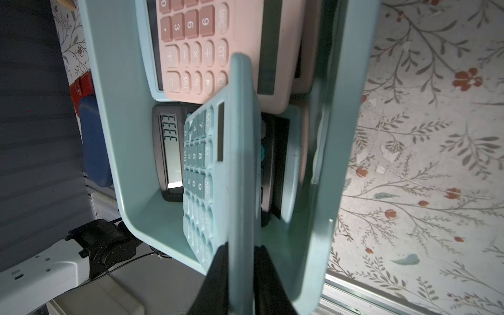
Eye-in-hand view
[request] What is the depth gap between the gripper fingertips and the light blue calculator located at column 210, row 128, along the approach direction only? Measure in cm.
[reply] 5.6 centimeters.
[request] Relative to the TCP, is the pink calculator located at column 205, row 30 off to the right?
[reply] no
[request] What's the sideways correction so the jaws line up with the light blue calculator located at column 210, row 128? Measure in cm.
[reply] Approximately 2.5 centimeters left.
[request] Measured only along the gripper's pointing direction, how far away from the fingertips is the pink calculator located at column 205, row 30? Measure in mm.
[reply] Close to 105 millimeters.
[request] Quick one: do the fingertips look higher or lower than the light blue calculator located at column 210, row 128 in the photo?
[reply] The fingertips are lower in the photo.
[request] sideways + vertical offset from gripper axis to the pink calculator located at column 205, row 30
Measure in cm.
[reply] It's 3.2 centimeters left and 10.8 centimeters up.
